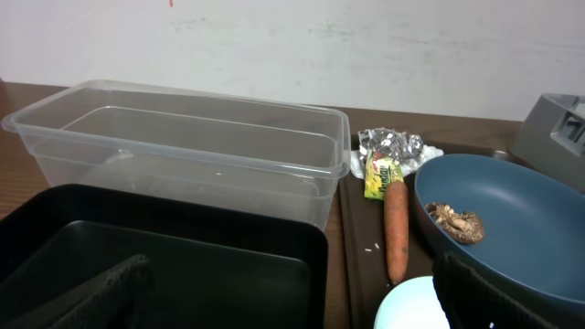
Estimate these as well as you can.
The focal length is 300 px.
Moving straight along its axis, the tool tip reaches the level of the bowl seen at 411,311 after 76 mm.
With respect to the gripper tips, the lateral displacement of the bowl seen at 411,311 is 86 mm right.
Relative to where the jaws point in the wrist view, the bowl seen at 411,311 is 119 mm down.
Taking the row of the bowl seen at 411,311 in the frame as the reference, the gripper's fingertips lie above it.
